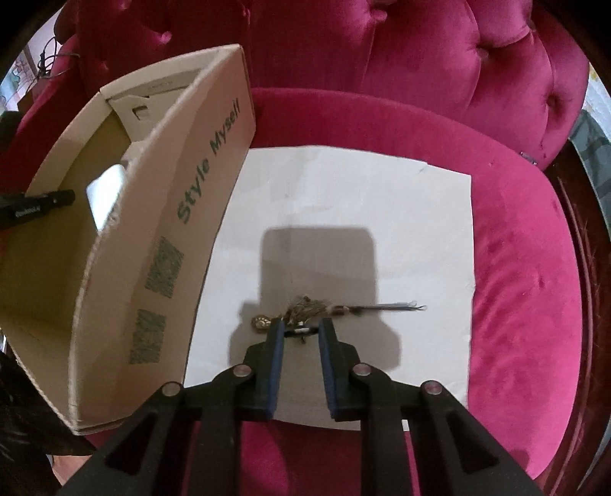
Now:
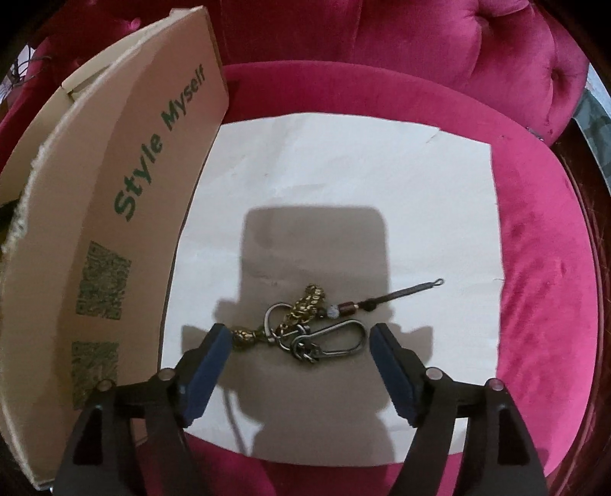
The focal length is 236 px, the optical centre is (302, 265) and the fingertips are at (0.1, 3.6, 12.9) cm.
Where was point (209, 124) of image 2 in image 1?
[241, 148]
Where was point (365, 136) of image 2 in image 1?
[367, 167]
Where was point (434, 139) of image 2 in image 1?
[422, 172]
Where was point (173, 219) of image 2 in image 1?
[212, 224]
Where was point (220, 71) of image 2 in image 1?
[250, 102]
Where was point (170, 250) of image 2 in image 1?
[208, 248]
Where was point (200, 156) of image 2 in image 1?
[233, 174]
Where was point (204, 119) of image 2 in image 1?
[237, 144]
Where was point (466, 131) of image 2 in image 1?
[453, 163]
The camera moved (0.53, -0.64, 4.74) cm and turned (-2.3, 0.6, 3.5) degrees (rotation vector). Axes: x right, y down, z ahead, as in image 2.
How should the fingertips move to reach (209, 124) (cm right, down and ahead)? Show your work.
In image 1: (241, 148)
Lens distortion: too large to triangulate
Depth by eye: about 15.8 cm
Right of the camera: about -7.6 cm
Down from the camera: about -11.6 cm
Offset = (right, down, depth) - fingertips = (-7.6, -11.6, 15.8) - (0.1, 3.6, 12.9) = (-7.7, -15.2, 2.9) cm
Would closing now pinch that exact spot? no
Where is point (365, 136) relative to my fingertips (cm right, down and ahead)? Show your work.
In image 1: (367, 167)
Lens distortion: too large to triangulate
Depth by eye: about 16.7 cm
Right of the camera: about 5.2 cm
Down from the camera: about -10.6 cm
Offset = (right, down, depth) - fingertips = (5.2, -10.6, 16.7) - (0.1, 3.6, 12.9) = (5.1, -14.2, 3.8) cm
Would closing now pinch that exact spot? no
